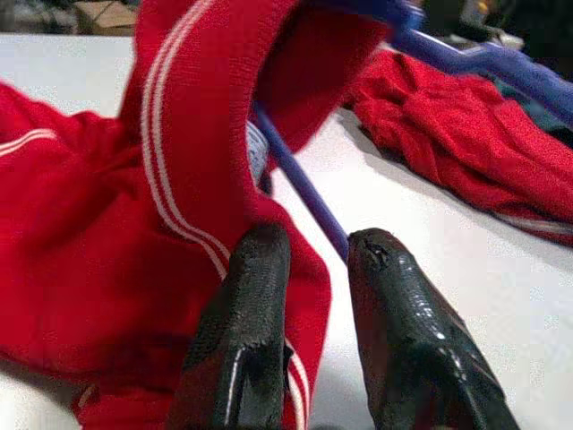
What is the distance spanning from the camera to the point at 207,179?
0.095 meters

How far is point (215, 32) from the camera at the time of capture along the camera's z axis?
0.287 ft

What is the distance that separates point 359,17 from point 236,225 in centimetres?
7.6

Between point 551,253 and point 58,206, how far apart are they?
0.384 metres

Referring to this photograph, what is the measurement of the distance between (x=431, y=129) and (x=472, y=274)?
0.537ft

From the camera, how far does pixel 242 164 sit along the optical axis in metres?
0.091

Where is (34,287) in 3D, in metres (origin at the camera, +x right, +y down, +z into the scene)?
(-0.116, 0.032, 0.169)

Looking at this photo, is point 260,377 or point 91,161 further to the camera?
point 91,161

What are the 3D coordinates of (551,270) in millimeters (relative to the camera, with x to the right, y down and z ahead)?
(222, 45, 304)

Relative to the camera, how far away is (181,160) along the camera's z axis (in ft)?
0.308

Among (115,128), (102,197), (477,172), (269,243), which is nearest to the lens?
(269,243)

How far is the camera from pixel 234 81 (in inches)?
3.40

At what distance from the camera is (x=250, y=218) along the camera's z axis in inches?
3.85

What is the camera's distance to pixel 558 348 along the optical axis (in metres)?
0.238

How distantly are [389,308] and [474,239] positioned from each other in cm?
29.3

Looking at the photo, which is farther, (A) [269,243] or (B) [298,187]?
(B) [298,187]

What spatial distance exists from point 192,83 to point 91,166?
0.168 m

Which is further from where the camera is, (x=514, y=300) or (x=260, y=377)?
(x=514, y=300)

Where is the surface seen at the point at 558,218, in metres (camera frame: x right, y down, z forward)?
(0.249, 0.001, 0.331)

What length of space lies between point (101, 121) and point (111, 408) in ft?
0.636

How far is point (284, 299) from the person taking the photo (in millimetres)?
72

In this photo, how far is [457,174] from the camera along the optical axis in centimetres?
36.5

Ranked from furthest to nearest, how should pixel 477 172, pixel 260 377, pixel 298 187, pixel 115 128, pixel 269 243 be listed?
1. pixel 477 172
2. pixel 115 128
3. pixel 298 187
4. pixel 269 243
5. pixel 260 377
